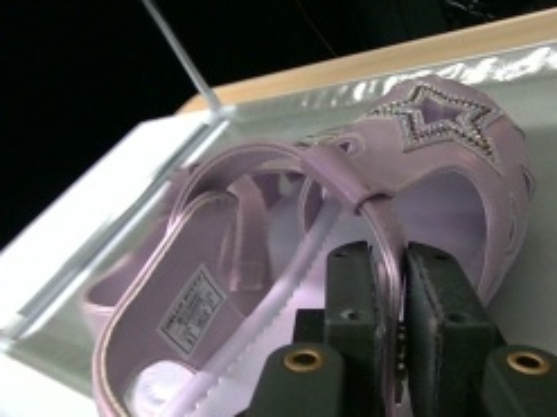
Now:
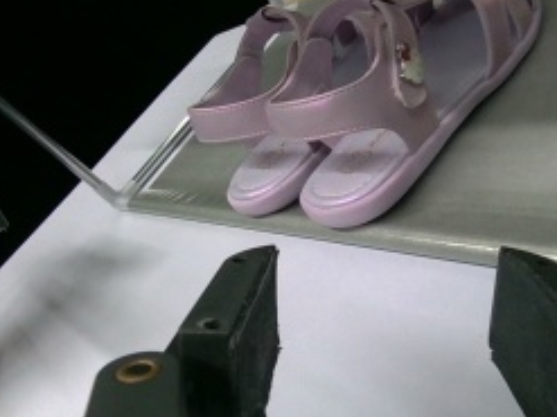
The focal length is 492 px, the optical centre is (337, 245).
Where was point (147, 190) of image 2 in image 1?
[36, 332]
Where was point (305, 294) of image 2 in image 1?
out of view
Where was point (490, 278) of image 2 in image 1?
out of view
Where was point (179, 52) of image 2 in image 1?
[102, 122]
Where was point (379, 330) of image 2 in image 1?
out of view
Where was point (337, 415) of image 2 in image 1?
out of view
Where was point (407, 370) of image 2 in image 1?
out of view
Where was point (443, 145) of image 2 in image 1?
hidden
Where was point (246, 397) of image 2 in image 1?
on the gripper
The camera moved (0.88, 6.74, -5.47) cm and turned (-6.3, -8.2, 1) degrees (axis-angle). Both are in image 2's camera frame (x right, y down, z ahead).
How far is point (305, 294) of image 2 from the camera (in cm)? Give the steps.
In image 1: out of view, so can't triangulate
Depth by eye ≈ 21.9 cm
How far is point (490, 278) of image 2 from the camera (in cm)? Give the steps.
In image 1: out of view, so can't triangulate
Depth by eye ≈ 17.0 cm
